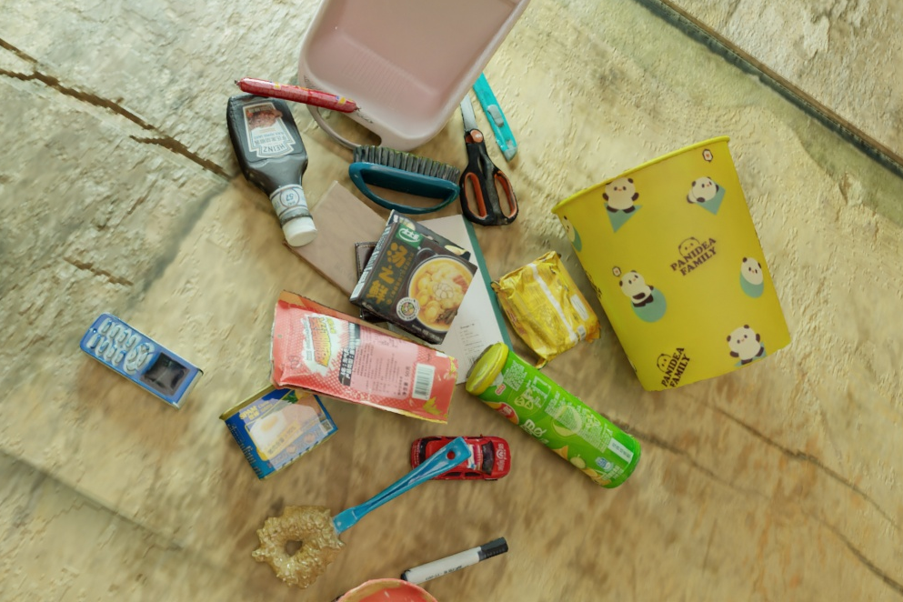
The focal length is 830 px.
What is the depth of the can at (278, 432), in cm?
89.7
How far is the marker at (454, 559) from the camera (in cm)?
92.9
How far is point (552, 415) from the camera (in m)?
0.949
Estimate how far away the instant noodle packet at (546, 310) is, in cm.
104.8
